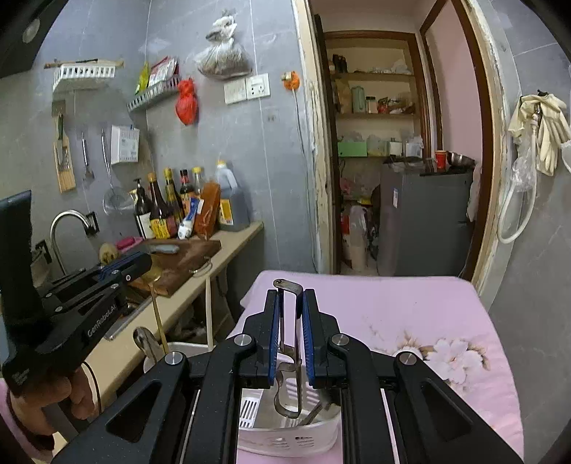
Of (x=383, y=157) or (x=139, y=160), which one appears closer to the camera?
(x=139, y=160)

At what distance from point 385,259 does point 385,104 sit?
1.336m

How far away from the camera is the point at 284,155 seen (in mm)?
737

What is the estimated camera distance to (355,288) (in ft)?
1.398

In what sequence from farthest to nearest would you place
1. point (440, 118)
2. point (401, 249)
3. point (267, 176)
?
point (440, 118)
point (401, 249)
point (267, 176)

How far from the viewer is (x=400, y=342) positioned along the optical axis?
0.963ft

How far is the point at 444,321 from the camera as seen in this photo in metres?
0.304

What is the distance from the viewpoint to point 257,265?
3.072 feet

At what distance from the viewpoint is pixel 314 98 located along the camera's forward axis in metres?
0.640

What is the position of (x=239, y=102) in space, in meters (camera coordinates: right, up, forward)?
(-0.165, 0.460, 0.691)

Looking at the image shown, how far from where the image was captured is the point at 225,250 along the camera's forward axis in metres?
0.660

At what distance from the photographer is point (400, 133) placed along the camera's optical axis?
5.604 ft

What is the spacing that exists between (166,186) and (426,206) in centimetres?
121.5

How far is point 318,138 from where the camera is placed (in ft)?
2.274

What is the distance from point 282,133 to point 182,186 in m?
0.453

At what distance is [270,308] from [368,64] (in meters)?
2.231

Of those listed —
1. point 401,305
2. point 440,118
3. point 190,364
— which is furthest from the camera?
point 440,118

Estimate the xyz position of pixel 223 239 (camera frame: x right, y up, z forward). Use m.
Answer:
(-0.208, -0.025, 0.738)

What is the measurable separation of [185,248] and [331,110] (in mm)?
1303

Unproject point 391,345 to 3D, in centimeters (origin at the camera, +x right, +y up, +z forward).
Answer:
(16.7, -17.7, 29.3)

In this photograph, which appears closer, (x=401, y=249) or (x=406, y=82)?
(x=401, y=249)

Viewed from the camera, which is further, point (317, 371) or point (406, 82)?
point (406, 82)

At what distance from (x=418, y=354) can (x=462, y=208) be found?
1048mm
